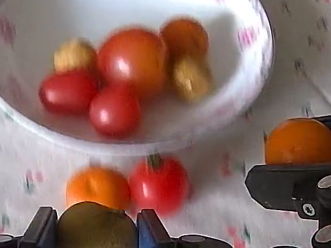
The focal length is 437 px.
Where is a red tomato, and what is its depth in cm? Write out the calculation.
Pixel: (159, 183)
Opposite edges: (132, 196), (189, 180)
Size in the image = sqrt((189 - 132)^2 + (196 - 180)^2) = 59 px
Physical size: about 2.8 cm
Distance = focal length * physical size / size in the image = 437 * 2.8 / 59 = 20.7 cm
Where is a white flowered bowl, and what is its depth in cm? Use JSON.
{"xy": [236, 5], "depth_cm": 27.8}
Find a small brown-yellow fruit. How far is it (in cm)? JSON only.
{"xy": [97, 238], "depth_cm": 14.2}
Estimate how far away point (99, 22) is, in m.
0.300
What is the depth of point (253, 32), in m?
0.261
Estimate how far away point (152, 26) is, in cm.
29.6
